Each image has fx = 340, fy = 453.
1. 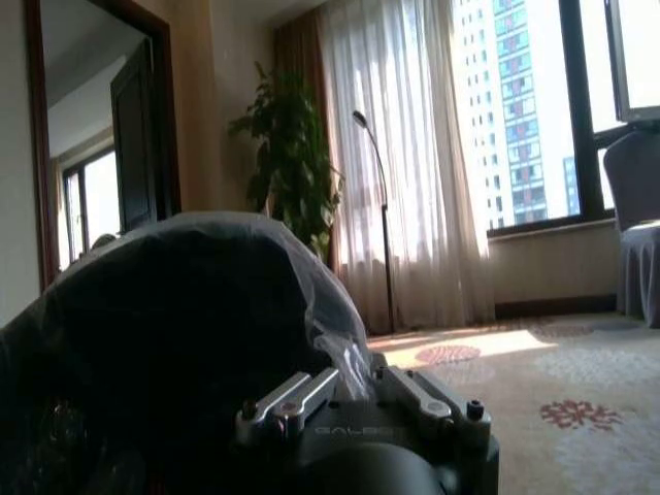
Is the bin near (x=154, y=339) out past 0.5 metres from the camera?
No.
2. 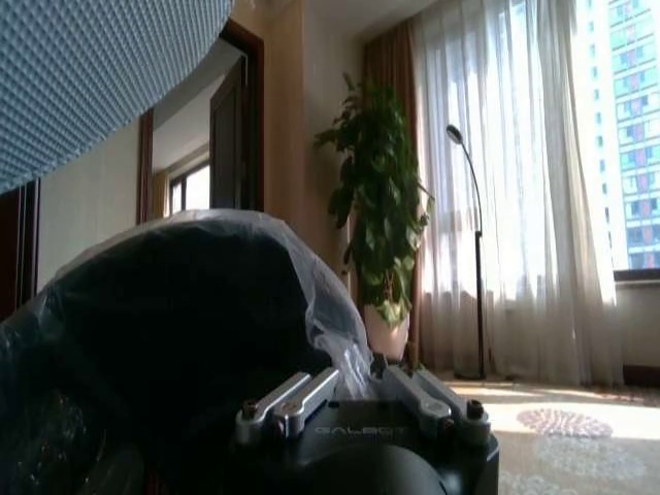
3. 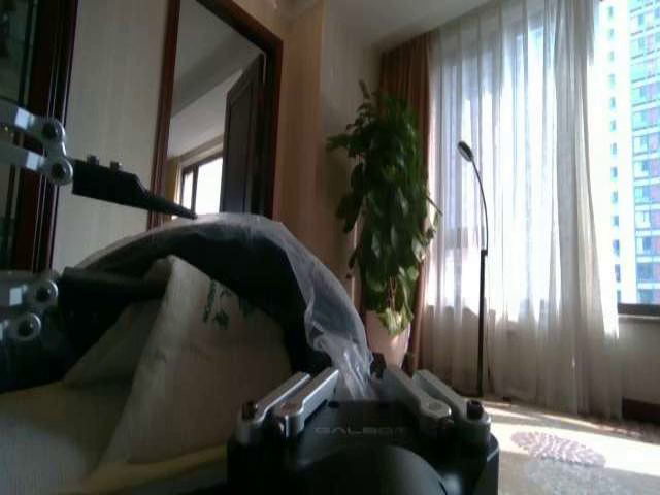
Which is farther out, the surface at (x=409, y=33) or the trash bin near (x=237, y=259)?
The surface at (x=409, y=33).
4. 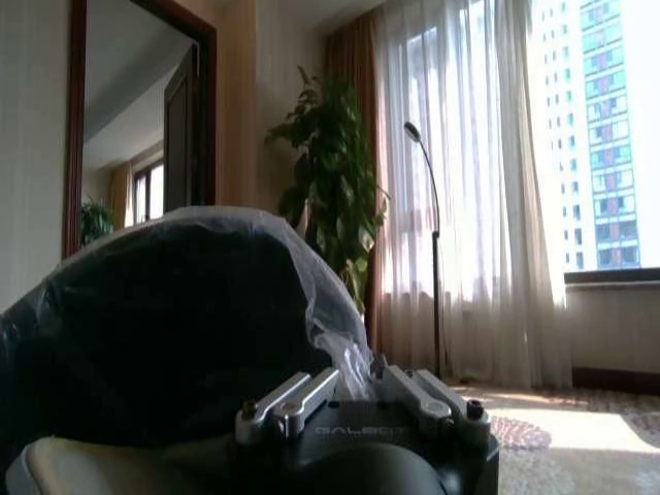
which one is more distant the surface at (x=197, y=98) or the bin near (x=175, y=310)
The surface at (x=197, y=98).
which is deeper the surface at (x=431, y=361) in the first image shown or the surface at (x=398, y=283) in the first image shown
The surface at (x=398, y=283) in the first image shown.
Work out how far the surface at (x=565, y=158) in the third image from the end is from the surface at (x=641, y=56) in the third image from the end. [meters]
0.69 metres.
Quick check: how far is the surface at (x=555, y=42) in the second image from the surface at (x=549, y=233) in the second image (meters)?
1.01 metres.
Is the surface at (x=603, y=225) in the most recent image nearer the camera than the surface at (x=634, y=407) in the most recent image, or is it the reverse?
The surface at (x=634, y=407) in the most recent image.
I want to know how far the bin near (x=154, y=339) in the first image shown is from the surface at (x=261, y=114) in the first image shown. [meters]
2.45 metres.
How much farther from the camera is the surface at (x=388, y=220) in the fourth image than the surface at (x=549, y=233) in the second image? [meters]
0.54 metres.
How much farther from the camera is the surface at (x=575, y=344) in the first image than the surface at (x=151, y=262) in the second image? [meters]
1.49 metres.
